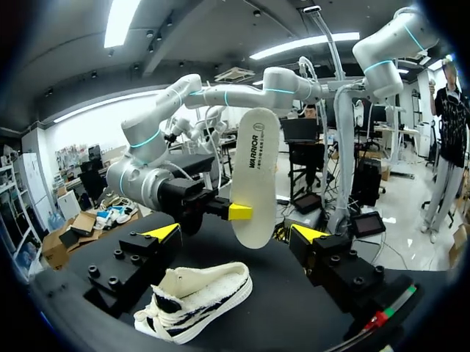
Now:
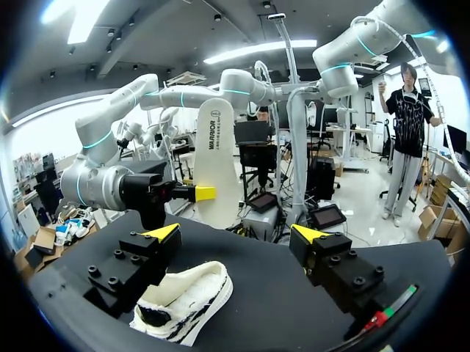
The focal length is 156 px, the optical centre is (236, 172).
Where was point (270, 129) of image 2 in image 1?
[318, 127]
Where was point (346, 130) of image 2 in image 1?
[395, 130]
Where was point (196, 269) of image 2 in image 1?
[220, 267]
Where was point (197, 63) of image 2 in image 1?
[244, 59]
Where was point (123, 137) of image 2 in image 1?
[170, 132]
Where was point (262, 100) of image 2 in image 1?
[308, 98]
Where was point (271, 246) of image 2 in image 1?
hidden
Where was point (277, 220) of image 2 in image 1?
[319, 222]
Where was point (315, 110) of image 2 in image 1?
[362, 109]
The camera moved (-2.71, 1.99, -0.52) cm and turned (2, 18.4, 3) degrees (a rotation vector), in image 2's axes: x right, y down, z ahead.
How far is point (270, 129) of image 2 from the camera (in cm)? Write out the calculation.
Same point in image 1: (318, 127)
Lens distortion: too large to triangulate
Estimated depth ≈ 144.2 cm
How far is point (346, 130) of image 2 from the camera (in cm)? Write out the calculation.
Same point in image 1: (395, 130)
Lens distortion: too large to triangulate
Estimated depth ≈ 266.7 cm
